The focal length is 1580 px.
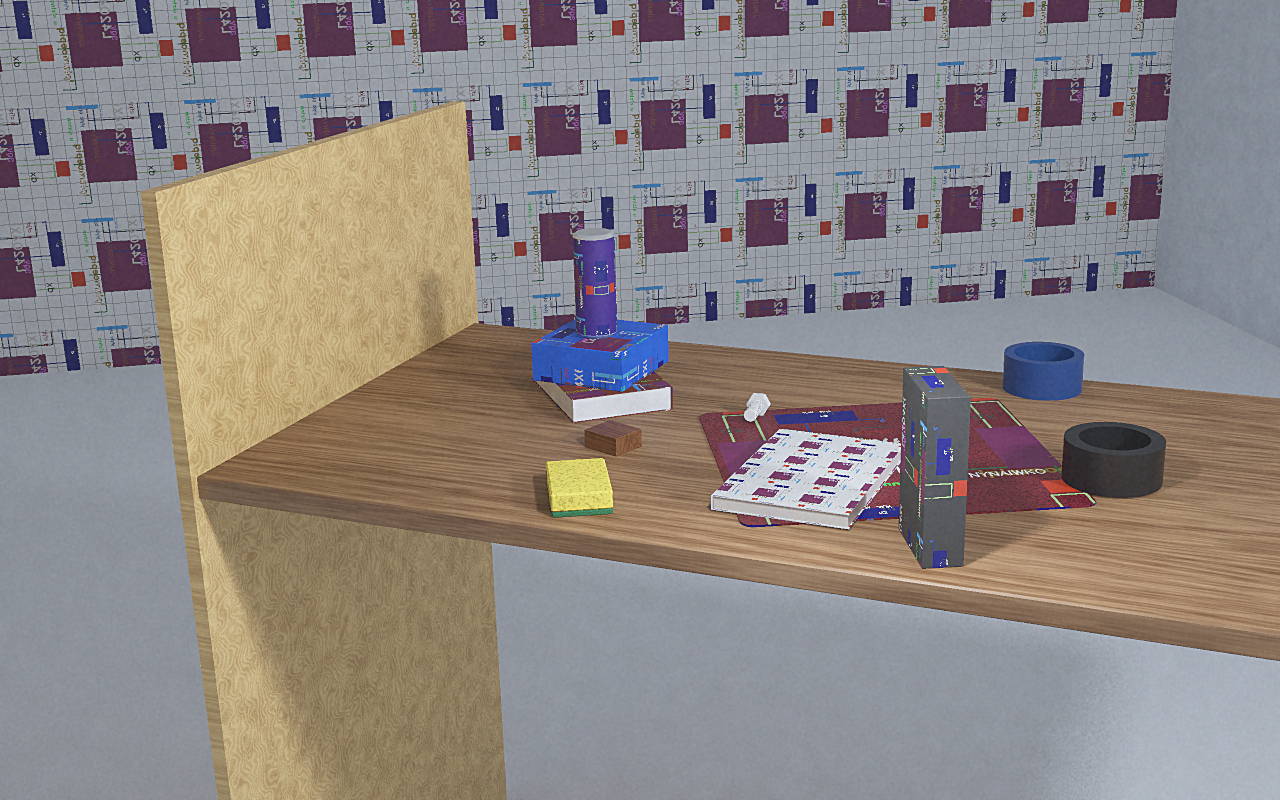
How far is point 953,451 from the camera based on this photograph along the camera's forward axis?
1496 mm

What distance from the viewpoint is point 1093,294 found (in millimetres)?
5661

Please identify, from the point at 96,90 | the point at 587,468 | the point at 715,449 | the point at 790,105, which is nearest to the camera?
the point at 587,468

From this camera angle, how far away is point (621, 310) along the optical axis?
538.6cm

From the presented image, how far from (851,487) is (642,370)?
42.0 cm

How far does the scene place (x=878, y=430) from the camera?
6.238 feet

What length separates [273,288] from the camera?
1919 mm

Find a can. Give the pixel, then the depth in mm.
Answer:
(595, 282), 1993 mm

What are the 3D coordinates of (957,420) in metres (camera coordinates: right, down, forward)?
(0.298, 0.019, 1.486)

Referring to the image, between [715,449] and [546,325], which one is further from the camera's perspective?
[546,325]

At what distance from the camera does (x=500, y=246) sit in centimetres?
523.6

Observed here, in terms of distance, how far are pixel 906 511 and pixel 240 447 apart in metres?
0.805

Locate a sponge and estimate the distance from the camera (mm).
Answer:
(579, 488), 1683 mm

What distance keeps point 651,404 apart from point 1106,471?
577mm

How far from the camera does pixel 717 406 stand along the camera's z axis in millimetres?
2008

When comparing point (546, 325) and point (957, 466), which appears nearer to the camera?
point (957, 466)

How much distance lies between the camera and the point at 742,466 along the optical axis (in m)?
1.754

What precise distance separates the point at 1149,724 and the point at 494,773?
118.7 cm

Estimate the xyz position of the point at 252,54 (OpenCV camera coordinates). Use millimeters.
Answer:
(-1199, -1069, 4899)
